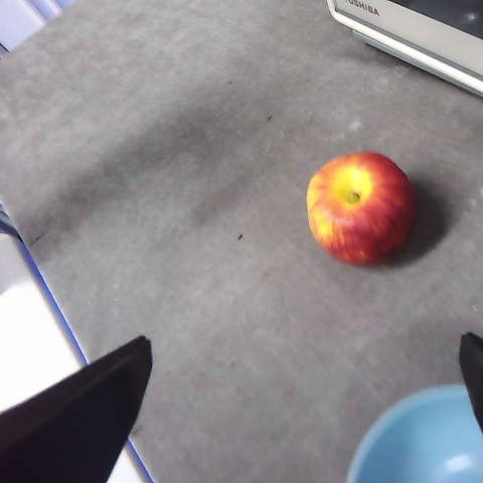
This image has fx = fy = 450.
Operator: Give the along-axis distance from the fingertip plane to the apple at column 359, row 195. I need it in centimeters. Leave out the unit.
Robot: 17.2
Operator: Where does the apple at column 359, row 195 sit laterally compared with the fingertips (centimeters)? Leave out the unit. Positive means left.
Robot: -3.3
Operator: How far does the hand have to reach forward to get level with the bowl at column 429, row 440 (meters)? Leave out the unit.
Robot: 0.087
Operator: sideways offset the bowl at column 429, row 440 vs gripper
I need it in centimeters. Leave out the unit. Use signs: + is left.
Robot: -6.6
